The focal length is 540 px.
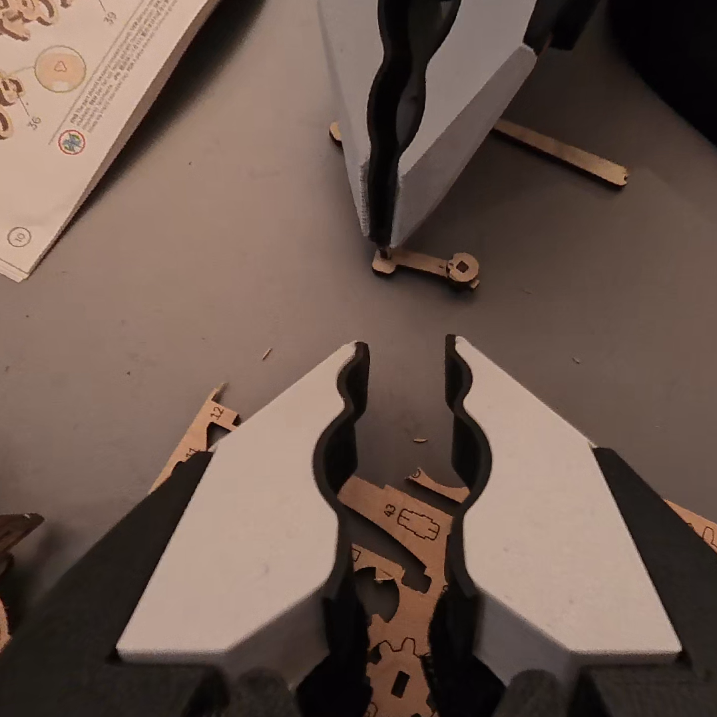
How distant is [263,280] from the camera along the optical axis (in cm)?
18.0

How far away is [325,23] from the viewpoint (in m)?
0.154

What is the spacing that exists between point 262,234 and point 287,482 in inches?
4.55

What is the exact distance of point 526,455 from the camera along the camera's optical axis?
0.090 metres

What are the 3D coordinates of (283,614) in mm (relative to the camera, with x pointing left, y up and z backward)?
(9, -33, -67)

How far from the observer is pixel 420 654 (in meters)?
0.144

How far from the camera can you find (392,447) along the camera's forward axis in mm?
168

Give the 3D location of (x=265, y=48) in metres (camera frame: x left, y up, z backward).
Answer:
(0.032, 0.109, -0.204)

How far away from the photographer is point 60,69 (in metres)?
0.184

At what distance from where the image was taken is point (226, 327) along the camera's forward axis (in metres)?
0.175

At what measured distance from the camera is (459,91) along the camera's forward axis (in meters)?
0.142

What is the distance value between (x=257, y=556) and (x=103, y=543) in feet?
0.076

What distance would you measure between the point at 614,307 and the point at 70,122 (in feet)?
0.621

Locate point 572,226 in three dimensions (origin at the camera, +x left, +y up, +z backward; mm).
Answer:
(-80, 48, -195)

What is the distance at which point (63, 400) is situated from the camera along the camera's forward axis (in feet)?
0.541
